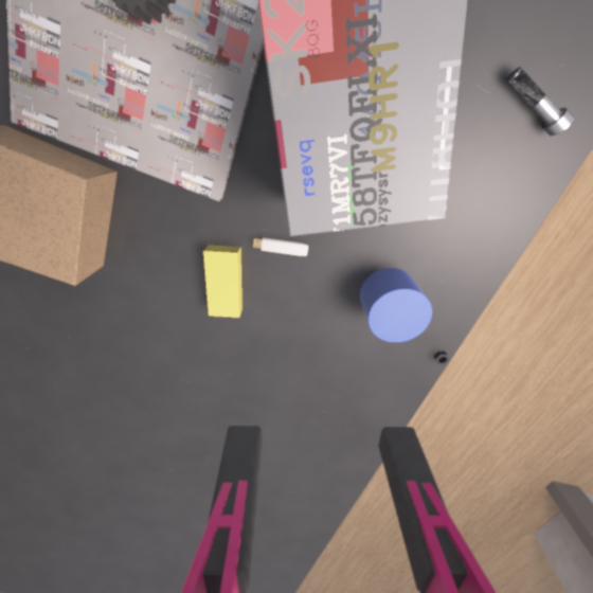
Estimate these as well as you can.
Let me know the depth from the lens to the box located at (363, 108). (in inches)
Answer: 6 inches
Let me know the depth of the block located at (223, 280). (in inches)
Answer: 11 inches
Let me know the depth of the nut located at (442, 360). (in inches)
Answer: 13 inches
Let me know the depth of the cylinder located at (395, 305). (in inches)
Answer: 10 inches
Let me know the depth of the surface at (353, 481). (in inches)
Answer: 17 inches
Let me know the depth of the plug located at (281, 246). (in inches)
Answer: 10 inches
